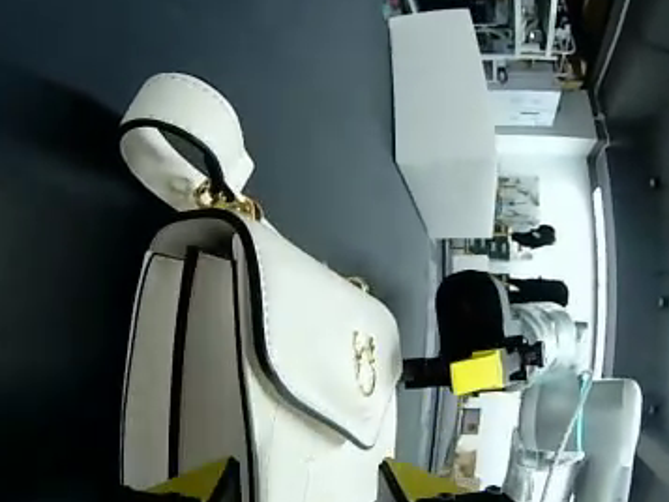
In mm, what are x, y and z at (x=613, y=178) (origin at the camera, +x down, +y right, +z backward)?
(-1216, 3923, -4557)

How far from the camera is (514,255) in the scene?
532.3 cm

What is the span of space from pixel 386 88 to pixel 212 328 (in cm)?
53.4

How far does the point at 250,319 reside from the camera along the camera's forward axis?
4.55 inches

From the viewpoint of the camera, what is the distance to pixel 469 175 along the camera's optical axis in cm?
55.6

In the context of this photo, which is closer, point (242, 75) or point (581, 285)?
point (242, 75)

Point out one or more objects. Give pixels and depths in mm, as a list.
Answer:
- bag (308, 366): 137 mm

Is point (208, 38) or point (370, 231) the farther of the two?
point (370, 231)

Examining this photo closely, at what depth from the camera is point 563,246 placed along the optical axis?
16.959ft

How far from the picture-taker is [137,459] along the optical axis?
108 mm

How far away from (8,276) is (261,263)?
7.9 cm

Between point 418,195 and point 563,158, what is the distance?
594.1cm

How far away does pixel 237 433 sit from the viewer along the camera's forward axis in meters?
0.11

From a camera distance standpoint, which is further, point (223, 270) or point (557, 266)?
point (557, 266)

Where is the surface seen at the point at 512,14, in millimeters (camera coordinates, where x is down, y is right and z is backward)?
(-2252, 1629, -2912)

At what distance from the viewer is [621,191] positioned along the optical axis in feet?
14.44

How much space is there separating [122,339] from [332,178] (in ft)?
0.78

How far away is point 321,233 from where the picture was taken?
0.30m
